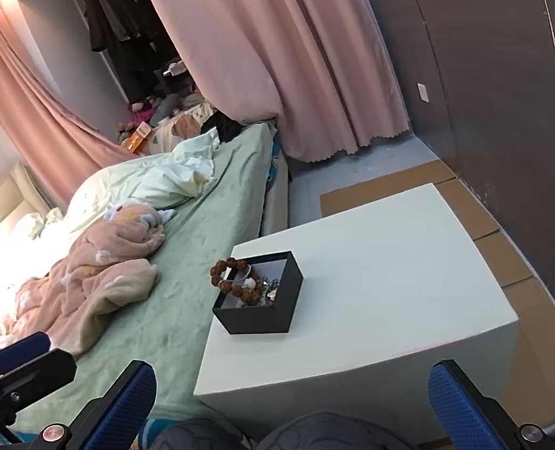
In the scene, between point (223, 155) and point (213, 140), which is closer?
point (223, 155)

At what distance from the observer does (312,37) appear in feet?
5.084

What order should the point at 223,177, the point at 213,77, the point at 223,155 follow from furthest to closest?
the point at 213,77 → the point at 223,155 → the point at 223,177

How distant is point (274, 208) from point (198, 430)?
957 millimetres

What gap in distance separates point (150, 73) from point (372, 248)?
247.9 centimetres

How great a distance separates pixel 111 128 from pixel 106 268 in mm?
2004

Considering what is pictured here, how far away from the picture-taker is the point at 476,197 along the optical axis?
117.7 centimetres

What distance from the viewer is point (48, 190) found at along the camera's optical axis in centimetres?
214.7

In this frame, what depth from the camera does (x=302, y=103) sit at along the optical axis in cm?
176.0

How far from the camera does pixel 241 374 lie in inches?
16.09

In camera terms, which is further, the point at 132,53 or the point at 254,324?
the point at 132,53

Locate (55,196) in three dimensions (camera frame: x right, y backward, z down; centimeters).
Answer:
(-174.5, -214.5, -28.5)

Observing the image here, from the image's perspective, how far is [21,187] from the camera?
2030 millimetres

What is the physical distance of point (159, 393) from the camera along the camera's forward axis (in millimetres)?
432

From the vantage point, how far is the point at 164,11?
1.420m

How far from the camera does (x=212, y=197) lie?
3.451ft

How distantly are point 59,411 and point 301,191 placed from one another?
1.593 m

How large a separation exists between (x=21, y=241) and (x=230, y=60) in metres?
1.735

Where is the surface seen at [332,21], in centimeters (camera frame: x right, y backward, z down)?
(28.0, -151.0, -112.0)

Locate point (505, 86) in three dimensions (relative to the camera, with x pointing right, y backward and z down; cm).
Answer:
(59.5, -65.9, -39.9)

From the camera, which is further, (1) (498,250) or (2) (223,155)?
(2) (223,155)

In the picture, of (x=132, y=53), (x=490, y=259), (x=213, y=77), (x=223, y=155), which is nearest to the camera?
(x=490, y=259)

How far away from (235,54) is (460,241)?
62.32 inches
